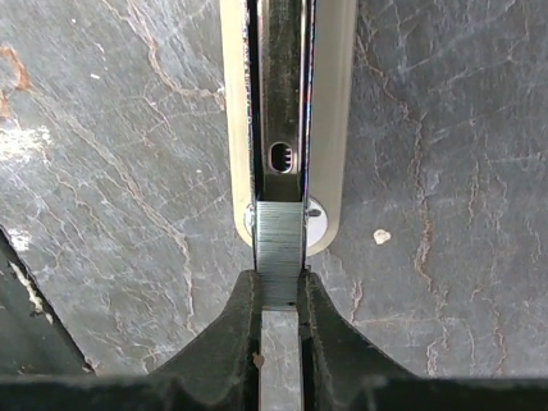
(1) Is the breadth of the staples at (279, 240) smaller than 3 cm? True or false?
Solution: true
